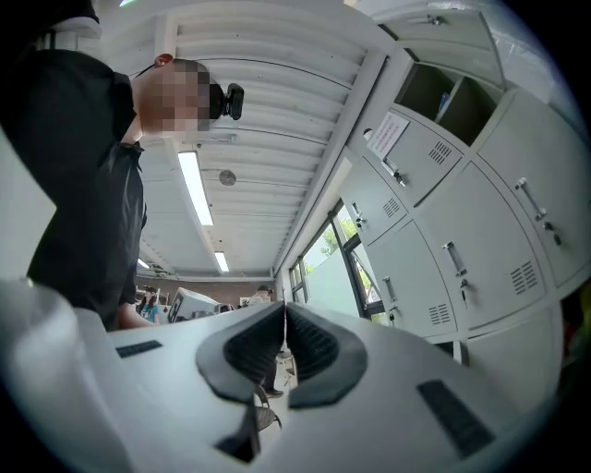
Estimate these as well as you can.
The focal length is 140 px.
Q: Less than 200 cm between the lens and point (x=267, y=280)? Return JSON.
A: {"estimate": false}
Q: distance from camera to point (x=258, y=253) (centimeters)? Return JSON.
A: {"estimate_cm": 379.9}
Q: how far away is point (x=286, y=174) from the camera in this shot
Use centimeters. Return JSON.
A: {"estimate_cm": 194.8}
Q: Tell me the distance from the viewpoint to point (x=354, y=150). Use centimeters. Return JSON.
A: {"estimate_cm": 135.2}
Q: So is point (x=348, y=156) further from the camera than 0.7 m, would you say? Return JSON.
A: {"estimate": true}
